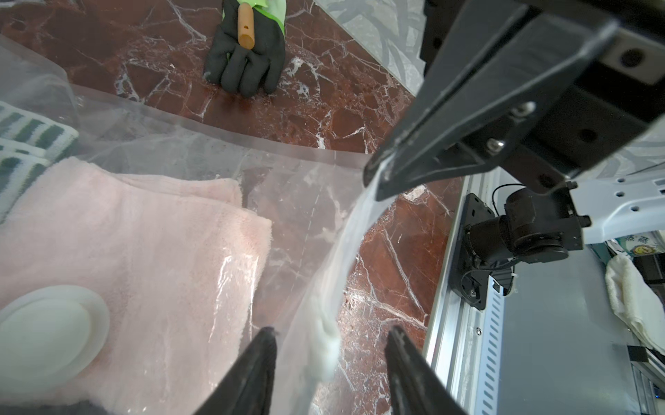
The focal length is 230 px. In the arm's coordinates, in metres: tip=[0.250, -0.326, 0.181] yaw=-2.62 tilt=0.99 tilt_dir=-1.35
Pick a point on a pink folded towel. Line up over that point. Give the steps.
Pink folded towel: at (143, 251)
Where the gripper would land: (262, 331)
Error right in the image ≈ -0.104 m
Error up in the image ≈ 0.053 m
Image right, in the arm's axes = (cos(yaw), sin(yaw)) = (cos(-2.62), sin(-2.62)) = (-0.867, -0.498)
Image up, in the arm's axes = (-sin(yaw), cos(yaw)) = (0.498, -0.867)
Move = error right × image right + error up × image up = -0.104 × (-0.867, -0.498) + 0.053 × (0.498, -0.867) = (0.117, 0.006) m
New position = tip + move = (0.250, -0.326) + (0.117, 0.006) = (0.367, -0.320) m
Distance to move = √(0.117² + 0.006²) = 0.117 m
Already lined up (within 0.02 m)? 0.117 ≥ 0.02, so no
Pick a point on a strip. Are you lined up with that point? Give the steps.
Strip: at (345, 251)
Where the gripper would land: (262, 331)
Error right in the image ≈ -0.002 m
Error up in the image ≈ 0.029 m
Image right, in the arm's axes = (cos(yaw), sin(yaw)) = (cos(-2.62), sin(-2.62)) = (-0.867, -0.498)
Image up, in the arm's axes = (-sin(yaw), cos(yaw)) = (0.498, -0.867)
Move = error right × image right + error up × image up = -0.002 × (-0.867, -0.498) + 0.029 × (0.498, -0.867) = (0.016, -0.024) m
New position = tip + move = (0.250, -0.326) + (0.016, -0.024) = (0.266, -0.350) m
Distance to move = √(0.016² + (-0.024)²) = 0.029 m
Lined up (within 0.02 m)? 0.029 ≥ 0.02, so no
